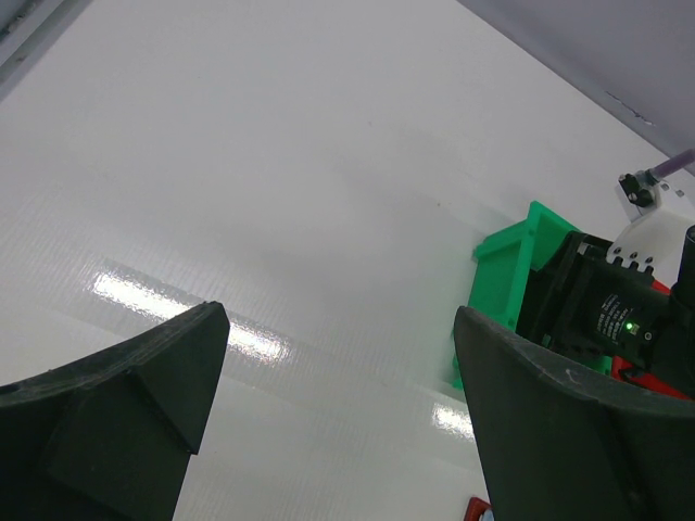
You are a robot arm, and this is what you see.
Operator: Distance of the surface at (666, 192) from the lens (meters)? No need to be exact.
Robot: I'd say 0.30 m.
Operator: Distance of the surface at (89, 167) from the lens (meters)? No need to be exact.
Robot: I'd say 0.32 m.
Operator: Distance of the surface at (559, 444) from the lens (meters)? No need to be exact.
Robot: I'd say 0.07 m.
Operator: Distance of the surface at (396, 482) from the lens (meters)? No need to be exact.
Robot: I'd say 0.35 m.
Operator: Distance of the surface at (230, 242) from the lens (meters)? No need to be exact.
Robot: I'd say 0.35 m.
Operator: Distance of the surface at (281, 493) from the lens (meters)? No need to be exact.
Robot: I'd say 0.32 m.
